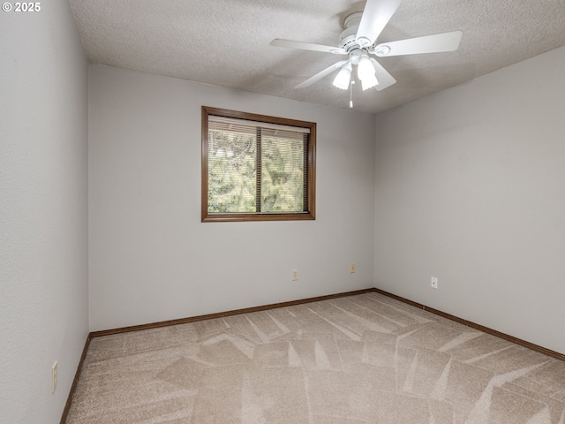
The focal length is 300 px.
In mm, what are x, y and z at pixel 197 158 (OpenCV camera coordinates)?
(-890, -558, 3119)

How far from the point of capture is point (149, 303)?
2.91 meters

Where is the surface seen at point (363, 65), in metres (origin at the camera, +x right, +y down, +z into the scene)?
(0.53, -0.96, 1.96)

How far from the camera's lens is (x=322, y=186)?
3.84m

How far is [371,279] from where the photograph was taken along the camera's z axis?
4.24m

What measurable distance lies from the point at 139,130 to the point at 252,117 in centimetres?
120

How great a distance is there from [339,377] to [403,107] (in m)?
3.23

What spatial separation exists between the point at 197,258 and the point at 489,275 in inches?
113

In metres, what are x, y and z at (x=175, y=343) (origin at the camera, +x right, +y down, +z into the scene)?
(-0.93, 1.14, 2.59)

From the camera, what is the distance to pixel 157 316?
116 inches

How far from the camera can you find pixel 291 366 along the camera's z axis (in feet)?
7.27

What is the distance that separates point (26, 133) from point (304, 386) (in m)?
2.01

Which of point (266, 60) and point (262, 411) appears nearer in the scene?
point (262, 411)

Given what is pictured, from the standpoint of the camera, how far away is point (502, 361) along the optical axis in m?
2.31

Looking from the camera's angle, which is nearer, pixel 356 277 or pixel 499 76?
pixel 499 76

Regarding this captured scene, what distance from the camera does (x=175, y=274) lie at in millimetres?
3016

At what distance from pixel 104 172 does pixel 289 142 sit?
204 centimetres

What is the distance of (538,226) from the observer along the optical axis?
2.50 metres

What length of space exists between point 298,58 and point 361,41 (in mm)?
854

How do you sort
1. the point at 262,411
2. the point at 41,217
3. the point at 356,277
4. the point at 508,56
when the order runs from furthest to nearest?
the point at 356,277
the point at 508,56
the point at 262,411
the point at 41,217

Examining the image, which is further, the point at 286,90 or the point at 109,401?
the point at 286,90

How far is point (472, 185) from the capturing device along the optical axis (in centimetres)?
301

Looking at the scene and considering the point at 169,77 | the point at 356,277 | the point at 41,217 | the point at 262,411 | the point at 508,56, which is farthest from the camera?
the point at 356,277
